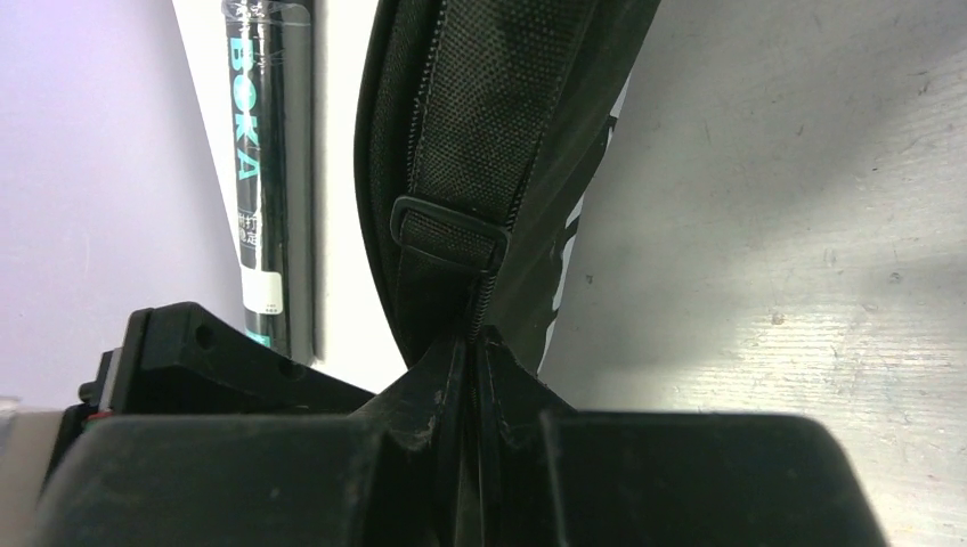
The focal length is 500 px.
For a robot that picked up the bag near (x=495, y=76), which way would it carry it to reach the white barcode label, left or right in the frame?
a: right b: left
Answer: b: left
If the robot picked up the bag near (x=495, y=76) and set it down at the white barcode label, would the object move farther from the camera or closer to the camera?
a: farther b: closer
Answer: a: farther
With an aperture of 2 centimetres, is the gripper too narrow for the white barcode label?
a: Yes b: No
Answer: a: Yes
